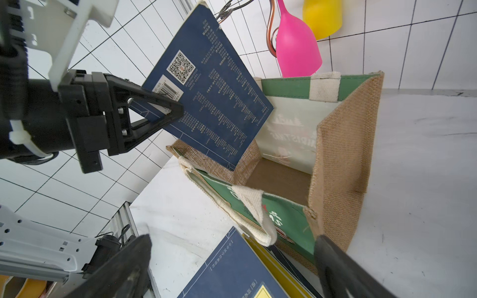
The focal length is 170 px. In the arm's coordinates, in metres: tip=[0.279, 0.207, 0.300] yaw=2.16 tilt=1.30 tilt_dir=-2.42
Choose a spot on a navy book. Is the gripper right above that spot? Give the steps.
Navy book: at (214, 98)
Going straight down, the gripper lands at: (296, 293)
Gap right in the picture ≈ -0.026 m
Gap up in the picture ≈ 0.173 m
Picture right, in the arm's axes = (cos(yaw), sin(yaw)) = (cos(2.16), sin(2.16)) = (-0.556, 0.831)
Picture up, in the arm's axes = (-sin(yaw), cos(yaw)) = (-0.831, -0.556)
Move = gap right × picture right + gap up × picture up = -0.026 × (-0.556, 0.831) + 0.173 × (-0.831, -0.556) = (-0.129, -0.118) m
Target = tip + move = (0.279, 0.207) + (-0.129, -0.118) = (0.150, 0.089) m
Length of the move = √((-0.129)² + (-0.118)²) = 0.175 m
Lined up (within 0.02 m)? 0.175 ≥ 0.02, so no
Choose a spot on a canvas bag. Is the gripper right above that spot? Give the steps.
Canvas bag: at (343, 144)
Going straight down, the gripper lands at: (296, 293)
Gap right in the picture ≈ 0.105 m
Gap up in the picture ≈ 0.117 m
Picture right, in the arm's axes = (cos(yaw), sin(yaw)) = (cos(2.16), sin(2.16)) = (-0.556, 0.831)
Picture up, in the arm's axes = (-sin(yaw), cos(yaw)) = (-0.831, -0.556)
Move = gap right × picture right + gap up × picture up = 0.105 × (-0.556, 0.831) + 0.117 × (-0.831, -0.556) = (-0.156, 0.022) m
Target = tip + move = (0.279, 0.207) + (-0.156, 0.022) = (0.123, 0.229) m
Length of the move = √((-0.156)² + 0.022²) = 0.158 m
Lined up (within 0.02 m)? 0.158 ≥ 0.02, so no
